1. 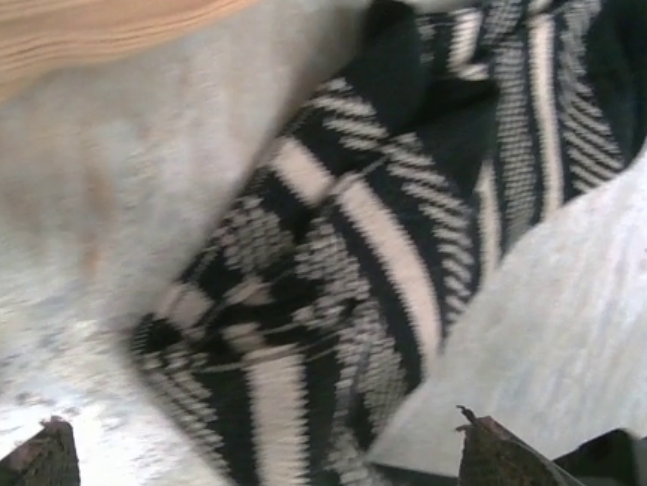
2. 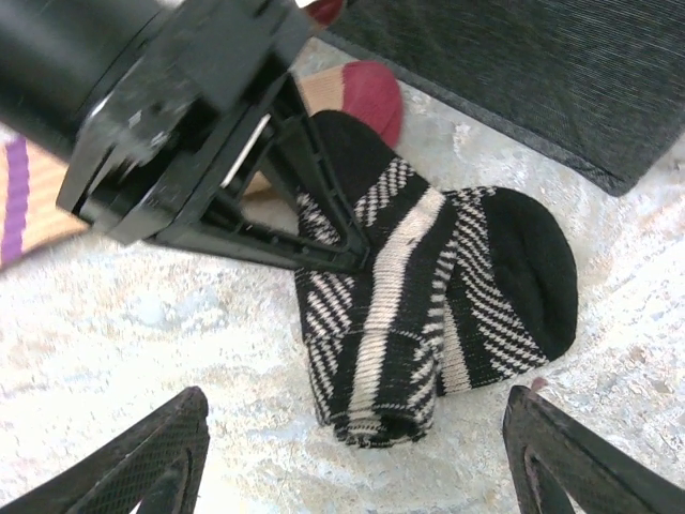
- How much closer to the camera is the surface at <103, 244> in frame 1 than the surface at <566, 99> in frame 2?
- 7.6 centimeters.
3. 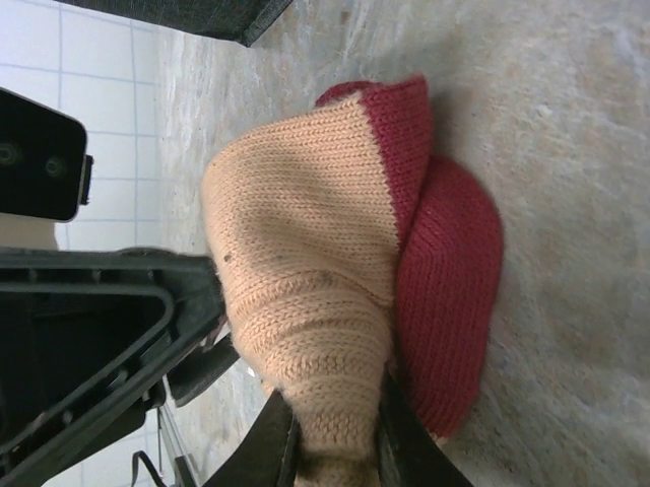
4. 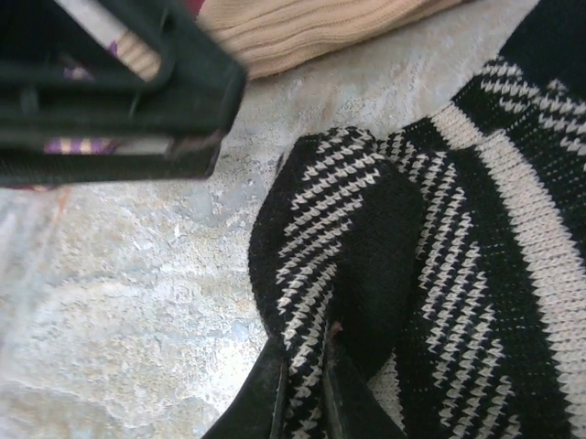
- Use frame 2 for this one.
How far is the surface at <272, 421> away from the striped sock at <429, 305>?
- About 8.2 centimeters.
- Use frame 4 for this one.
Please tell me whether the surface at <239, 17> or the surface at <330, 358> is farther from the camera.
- The surface at <239, 17>.
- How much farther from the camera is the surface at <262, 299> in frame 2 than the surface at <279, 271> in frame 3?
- 11.3 centimeters.
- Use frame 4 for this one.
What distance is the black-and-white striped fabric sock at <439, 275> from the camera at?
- About 9.1 centimeters.
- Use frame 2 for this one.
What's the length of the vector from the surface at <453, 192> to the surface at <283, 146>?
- About 9.0 centimeters.
